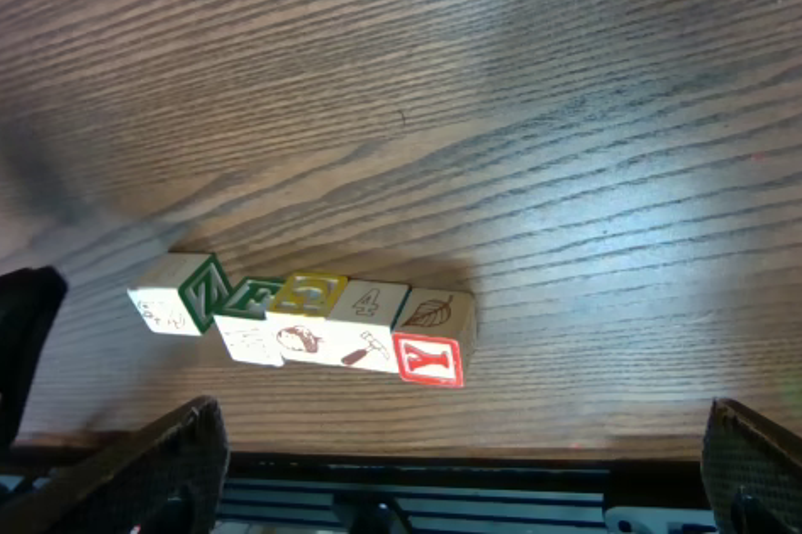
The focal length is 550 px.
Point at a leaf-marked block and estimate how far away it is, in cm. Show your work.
Pixel: (178, 294)
Endpoints: (150, 328), (215, 262)
Size in pixels = sqrt((215 - 150)^2 + (328 - 262)^2) = 93 px
Real size: about 4.8 cm
Depth = focal length * real size / size in pixels = 550 * 4.8 / 93 = 28.4 cm
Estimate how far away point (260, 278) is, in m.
0.280
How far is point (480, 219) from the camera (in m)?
0.227
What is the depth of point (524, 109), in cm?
19.5
